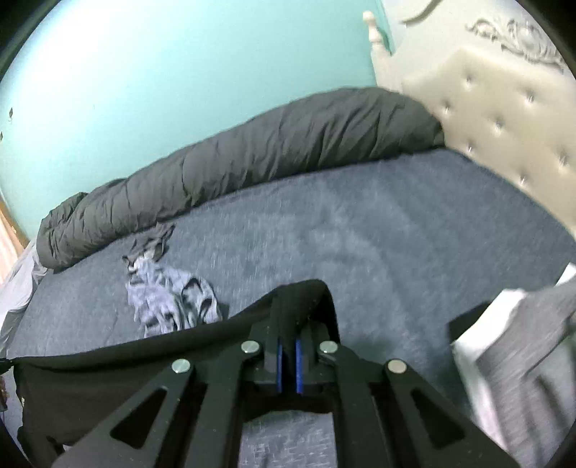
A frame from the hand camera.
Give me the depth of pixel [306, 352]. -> 7 cm
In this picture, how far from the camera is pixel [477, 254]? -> 26 cm
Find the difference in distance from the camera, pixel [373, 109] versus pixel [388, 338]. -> 25 cm
